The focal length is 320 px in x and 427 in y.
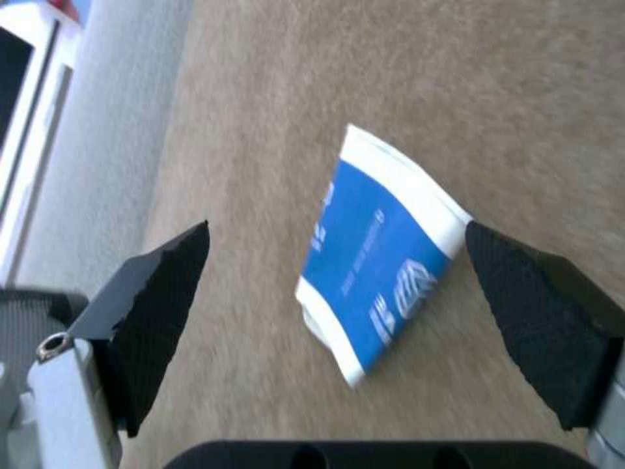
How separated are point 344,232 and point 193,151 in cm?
35.1

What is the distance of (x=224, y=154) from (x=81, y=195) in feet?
2.780

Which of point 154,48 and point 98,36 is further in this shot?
point 98,36

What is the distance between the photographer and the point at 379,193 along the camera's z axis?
0.701ft

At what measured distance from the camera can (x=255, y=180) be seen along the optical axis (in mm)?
361

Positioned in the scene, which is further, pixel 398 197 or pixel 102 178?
pixel 102 178

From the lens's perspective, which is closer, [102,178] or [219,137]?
[219,137]

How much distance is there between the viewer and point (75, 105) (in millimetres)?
1466

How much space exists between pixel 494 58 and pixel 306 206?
0.556 ft

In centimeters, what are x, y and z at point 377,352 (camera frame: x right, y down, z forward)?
(4.2, 5.8, 20.2)

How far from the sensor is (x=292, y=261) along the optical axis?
29.3cm

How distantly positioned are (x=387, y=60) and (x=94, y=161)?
1014 millimetres

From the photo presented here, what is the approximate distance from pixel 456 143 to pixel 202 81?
44.7cm

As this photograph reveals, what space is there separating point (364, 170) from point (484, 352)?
114mm

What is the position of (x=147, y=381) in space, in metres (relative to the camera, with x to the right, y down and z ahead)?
(-0.043, 0.029, 0.081)

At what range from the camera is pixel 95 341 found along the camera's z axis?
0.069m

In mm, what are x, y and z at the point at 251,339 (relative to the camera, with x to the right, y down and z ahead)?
(-61, 78, 309)

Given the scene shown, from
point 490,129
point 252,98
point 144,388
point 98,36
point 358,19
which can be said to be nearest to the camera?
point 144,388

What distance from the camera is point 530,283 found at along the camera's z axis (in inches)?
3.44

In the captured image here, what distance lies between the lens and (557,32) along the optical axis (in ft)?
0.601

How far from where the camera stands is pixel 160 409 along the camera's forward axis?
0.398 metres

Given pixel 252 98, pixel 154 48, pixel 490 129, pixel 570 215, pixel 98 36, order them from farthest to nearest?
pixel 98 36
pixel 154 48
pixel 252 98
pixel 490 129
pixel 570 215

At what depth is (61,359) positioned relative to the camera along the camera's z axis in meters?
0.065
